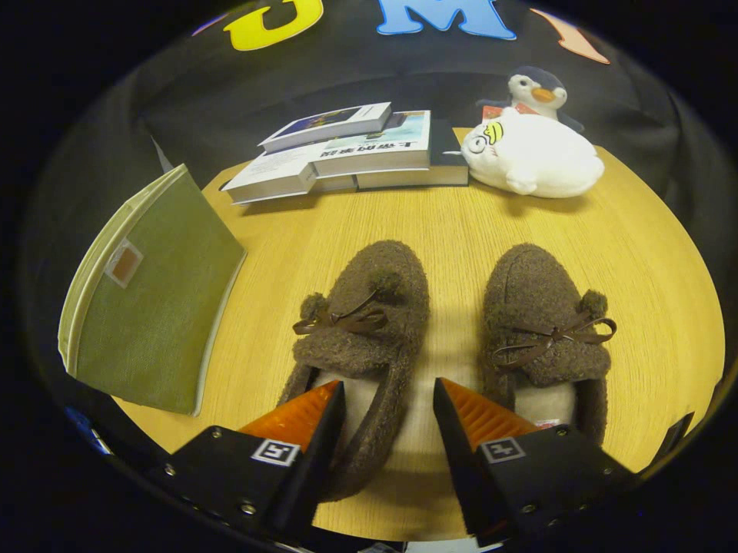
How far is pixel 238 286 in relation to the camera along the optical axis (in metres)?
0.299

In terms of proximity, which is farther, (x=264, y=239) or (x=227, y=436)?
(x=264, y=239)

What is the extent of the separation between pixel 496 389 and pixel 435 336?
8.3 cm

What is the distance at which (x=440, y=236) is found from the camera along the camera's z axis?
26.9cm

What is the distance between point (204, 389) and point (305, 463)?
24.3 cm

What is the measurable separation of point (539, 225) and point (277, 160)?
1.330 ft

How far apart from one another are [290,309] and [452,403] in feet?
0.645

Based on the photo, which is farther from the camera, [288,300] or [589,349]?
[288,300]

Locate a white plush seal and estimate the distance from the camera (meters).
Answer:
[533,157], 0.218 meters

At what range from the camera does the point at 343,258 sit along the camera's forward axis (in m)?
0.281

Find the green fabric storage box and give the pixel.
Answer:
(149, 307)

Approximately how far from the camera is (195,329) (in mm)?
232

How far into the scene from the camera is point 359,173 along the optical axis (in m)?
0.322

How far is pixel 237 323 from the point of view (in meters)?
0.262

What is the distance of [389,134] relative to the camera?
0.332 metres

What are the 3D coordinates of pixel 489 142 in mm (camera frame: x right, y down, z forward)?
(149, -202, 255)

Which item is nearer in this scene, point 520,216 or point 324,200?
point 520,216

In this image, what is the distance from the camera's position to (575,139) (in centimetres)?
19.6

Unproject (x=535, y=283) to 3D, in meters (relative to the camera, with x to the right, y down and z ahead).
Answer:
(0.112, 0.005, 0.144)

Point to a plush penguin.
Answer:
[537,92]
